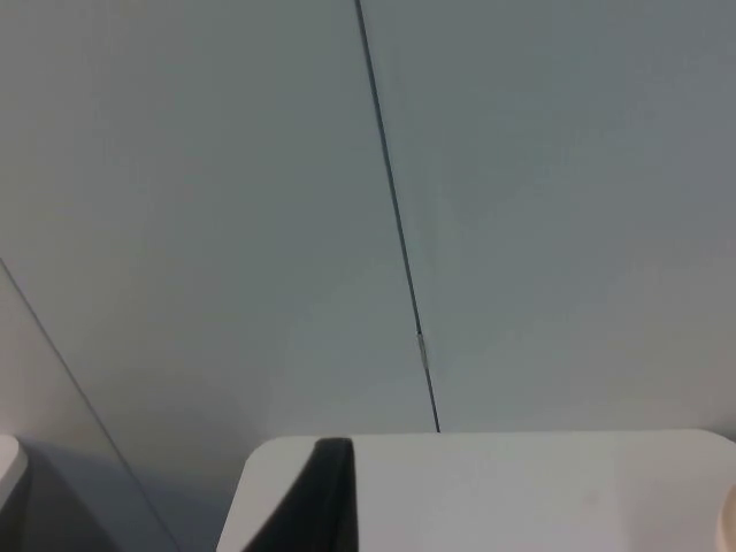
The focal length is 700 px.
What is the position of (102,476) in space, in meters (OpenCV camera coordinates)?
(-0.338, 0.236, 0.892)

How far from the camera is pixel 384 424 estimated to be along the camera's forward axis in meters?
0.764

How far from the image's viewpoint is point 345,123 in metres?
0.539

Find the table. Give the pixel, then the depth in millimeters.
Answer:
(518, 483), 699 millimeters

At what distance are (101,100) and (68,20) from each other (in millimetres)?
62

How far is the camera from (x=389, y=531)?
2.222 feet

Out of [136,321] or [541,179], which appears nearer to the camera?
[541,179]

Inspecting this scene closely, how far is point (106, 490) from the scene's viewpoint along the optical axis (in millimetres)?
913

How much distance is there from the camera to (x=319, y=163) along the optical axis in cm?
56.5

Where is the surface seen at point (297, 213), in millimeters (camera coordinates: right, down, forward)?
(-64, -64, 598)

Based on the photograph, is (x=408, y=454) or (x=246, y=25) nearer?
(x=246, y=25)

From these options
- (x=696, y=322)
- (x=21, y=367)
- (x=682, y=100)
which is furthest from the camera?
(x=21, y=367)

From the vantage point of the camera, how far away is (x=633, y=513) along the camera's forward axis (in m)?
0.652

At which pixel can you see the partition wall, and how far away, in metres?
(229, 173), 0.581 metres

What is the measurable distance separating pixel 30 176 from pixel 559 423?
55.2cm

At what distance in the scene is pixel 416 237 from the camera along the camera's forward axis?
0.599 meters

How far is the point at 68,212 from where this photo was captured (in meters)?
0.628

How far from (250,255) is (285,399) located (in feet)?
0.634

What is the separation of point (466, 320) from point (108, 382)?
399mm
